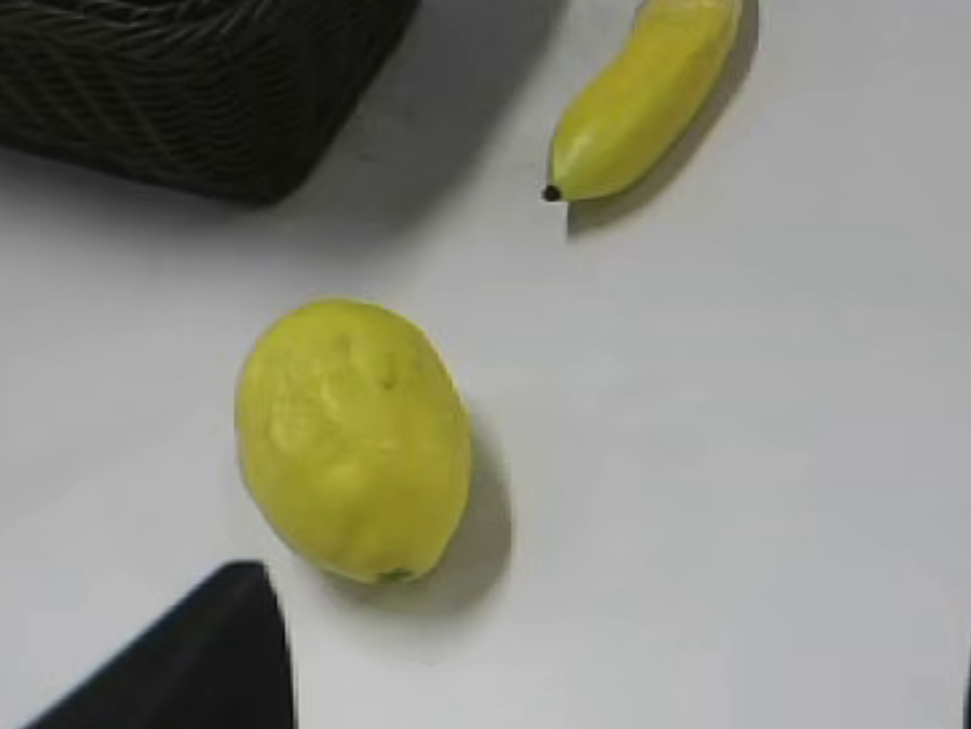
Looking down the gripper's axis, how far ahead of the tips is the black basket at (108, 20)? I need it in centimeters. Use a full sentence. For the fingertips to be even with the black basket at (108, 20), the arm must advance 29.8 centimetres.
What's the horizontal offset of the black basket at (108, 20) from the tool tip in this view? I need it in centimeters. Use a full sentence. The TCP must translate sideways to align with the black basket at (108, 20), by 14.6 centimetres left.
